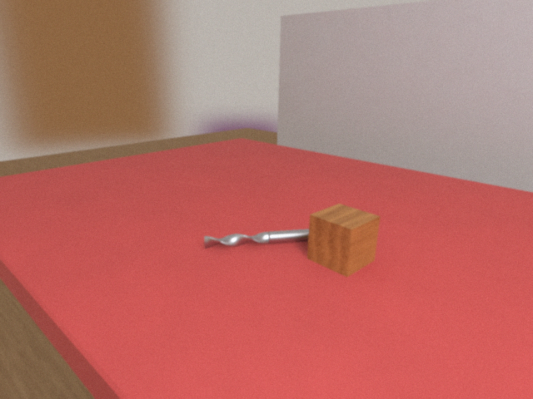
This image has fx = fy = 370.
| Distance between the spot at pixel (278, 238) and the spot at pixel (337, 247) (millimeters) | 63 |
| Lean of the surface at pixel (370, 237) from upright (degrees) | 0 |
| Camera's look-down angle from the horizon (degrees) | 19 |
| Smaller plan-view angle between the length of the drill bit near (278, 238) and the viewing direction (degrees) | 78 |
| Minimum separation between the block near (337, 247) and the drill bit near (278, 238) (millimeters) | 13 |
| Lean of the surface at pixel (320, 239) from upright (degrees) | 0 |
